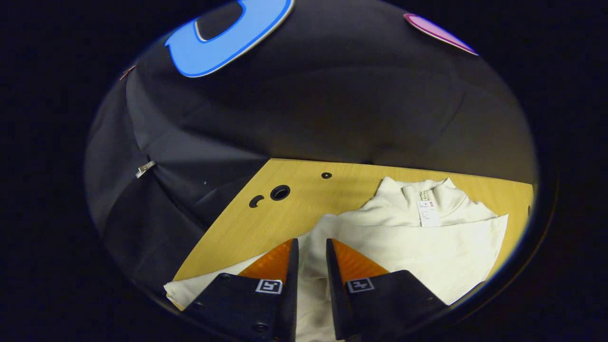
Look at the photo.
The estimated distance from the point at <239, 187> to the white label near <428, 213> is 56.3 cm.
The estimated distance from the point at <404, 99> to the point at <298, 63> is 16.8 cm.
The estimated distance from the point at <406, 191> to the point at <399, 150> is 9.7 cm.
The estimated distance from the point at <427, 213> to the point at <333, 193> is 19.9 cm.
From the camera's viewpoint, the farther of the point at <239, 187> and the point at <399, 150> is the point at <239, 187>.
